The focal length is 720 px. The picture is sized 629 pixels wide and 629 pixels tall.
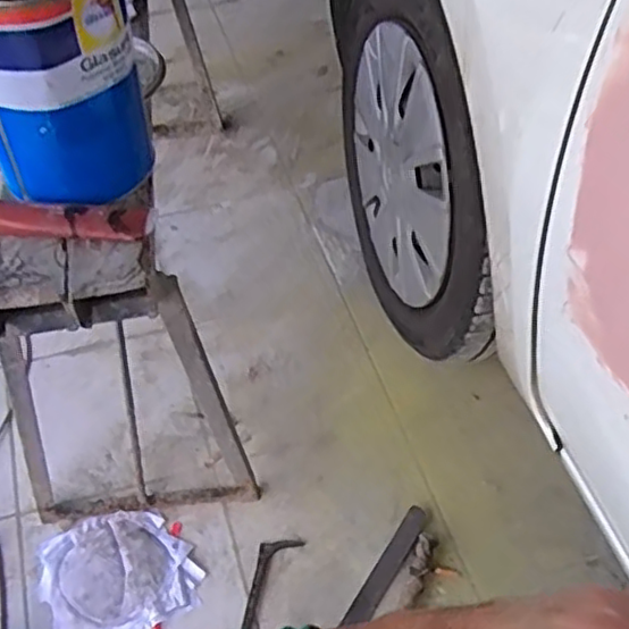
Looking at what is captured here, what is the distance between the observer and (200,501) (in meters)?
1.06

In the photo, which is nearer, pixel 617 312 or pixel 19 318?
pixel 617 312

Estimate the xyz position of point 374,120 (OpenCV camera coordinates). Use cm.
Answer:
(8.9, -28.7, 120.4)

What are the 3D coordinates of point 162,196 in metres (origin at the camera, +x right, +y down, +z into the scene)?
(-0.326, -0.238, 1.590)

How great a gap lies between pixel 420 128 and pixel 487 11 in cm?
29.7

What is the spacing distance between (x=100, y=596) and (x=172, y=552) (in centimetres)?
11.8

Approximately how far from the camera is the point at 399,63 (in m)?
1.04

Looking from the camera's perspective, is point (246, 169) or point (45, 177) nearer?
point (45, 177)

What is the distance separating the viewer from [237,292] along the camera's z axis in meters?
1.42

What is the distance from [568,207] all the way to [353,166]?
745 mm

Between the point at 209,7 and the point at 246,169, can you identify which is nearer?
the point at 246,169

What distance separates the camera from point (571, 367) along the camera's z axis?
0.71m

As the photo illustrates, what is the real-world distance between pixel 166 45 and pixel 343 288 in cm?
95.1

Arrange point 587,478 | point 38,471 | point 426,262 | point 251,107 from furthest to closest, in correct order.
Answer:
point 251,107 → point 426,262 → point 38,471 → point 587,478

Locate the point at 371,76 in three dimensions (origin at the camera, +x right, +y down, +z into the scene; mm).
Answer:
(82, -346, 1185)

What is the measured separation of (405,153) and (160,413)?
0.55m

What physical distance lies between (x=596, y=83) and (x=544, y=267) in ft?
0.55

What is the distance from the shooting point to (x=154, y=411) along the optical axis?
1.19 m

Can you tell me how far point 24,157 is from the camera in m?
0.77

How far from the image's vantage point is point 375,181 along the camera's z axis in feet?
4.09

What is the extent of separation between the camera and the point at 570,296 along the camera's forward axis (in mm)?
677

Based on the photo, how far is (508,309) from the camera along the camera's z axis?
2.644 feet

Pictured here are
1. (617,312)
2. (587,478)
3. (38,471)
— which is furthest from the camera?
(38,471)
